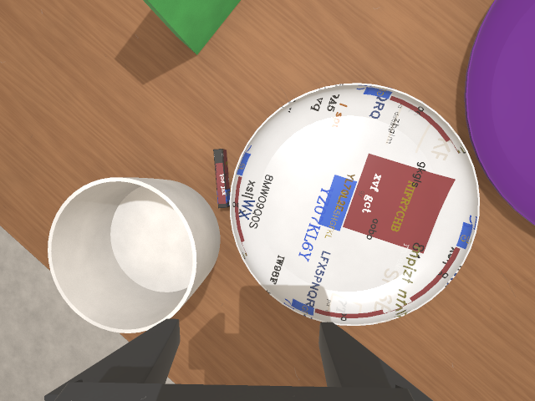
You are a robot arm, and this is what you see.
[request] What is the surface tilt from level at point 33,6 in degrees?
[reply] 0
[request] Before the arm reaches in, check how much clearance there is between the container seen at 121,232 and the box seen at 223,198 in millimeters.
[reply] 10
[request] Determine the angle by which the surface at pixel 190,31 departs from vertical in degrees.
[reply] 0
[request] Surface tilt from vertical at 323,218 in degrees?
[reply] 90
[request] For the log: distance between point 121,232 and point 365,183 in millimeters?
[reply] 254
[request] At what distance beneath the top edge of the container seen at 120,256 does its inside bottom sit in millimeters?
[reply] 75
